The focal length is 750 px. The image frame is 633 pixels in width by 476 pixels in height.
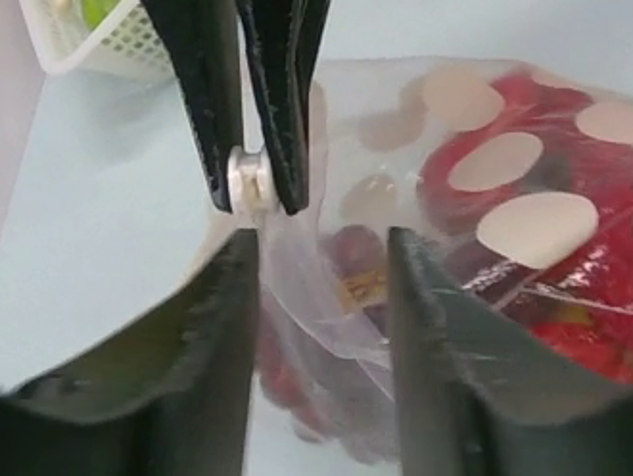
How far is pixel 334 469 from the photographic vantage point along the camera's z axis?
0.439m

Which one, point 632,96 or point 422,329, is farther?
point 632,96

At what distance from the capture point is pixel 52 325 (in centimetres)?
64.4

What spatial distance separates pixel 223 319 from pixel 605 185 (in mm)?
148

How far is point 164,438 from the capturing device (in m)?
0.065

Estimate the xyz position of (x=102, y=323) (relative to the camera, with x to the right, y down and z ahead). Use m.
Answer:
(-0.169, 0.067, 0.607)

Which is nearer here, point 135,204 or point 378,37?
point 378,37

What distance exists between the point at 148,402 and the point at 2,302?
0.689 metres

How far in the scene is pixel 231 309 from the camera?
10.5 centimetres

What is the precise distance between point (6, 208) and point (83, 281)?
176 mm

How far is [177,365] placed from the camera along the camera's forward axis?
3.33 inches

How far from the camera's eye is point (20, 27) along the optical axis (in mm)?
786

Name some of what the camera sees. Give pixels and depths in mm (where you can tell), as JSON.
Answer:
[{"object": "dark purple grapes", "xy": [361, 271]}, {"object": "red bell pepper", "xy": [632, 250], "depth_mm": 202}]

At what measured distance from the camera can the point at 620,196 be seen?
8.23 inches

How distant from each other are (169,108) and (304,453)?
12.96 inches

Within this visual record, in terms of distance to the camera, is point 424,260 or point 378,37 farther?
point 378,37

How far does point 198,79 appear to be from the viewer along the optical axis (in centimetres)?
15.5

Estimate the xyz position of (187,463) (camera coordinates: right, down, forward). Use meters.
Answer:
(-0.012, 0.021, 0.074)
